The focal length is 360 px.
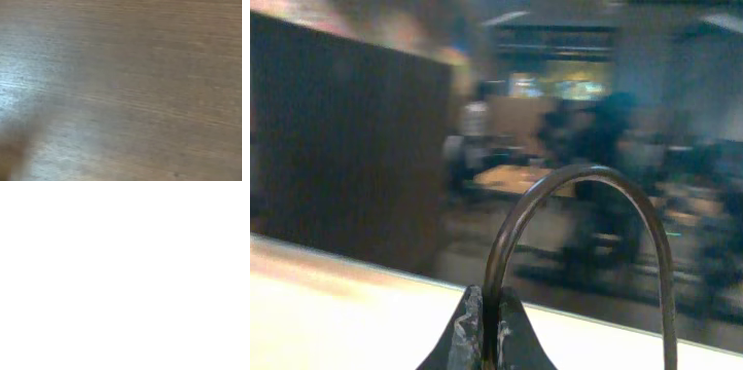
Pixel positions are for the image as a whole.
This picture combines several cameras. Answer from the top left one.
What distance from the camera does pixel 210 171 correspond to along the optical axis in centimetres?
32.7

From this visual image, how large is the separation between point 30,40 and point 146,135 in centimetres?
15.1

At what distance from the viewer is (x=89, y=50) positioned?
0.338 meters

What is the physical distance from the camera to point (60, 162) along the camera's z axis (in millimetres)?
403

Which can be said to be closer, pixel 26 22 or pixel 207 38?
pixel 207 38

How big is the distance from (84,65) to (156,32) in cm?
8.2

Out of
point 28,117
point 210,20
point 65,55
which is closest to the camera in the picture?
point 210,20

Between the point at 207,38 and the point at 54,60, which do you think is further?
the point at 54,60

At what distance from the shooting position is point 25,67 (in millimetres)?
379

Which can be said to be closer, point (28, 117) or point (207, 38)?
point (207, 38)

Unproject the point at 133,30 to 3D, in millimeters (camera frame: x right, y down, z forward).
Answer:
(11, -53, 313)

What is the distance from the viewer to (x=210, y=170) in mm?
327

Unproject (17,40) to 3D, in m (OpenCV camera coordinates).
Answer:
(-0.109, -0.053, 0.372)

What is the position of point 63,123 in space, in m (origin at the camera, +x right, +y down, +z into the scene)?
(-0.061, 0.034, 0.382)

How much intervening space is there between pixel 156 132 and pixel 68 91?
3.84 inches

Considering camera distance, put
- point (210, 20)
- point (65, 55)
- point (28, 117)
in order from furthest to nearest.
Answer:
point (28, 117) → point (65, 55) → point (210, 20)

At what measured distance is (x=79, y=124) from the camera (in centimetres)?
37.4

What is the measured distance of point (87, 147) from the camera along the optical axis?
1.243ft

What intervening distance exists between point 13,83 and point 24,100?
0.023m

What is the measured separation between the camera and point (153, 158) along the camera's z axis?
349 millimetres

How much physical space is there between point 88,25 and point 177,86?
0.098 metres

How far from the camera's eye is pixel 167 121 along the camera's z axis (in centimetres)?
32.9

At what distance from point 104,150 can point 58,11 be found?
14.7cm
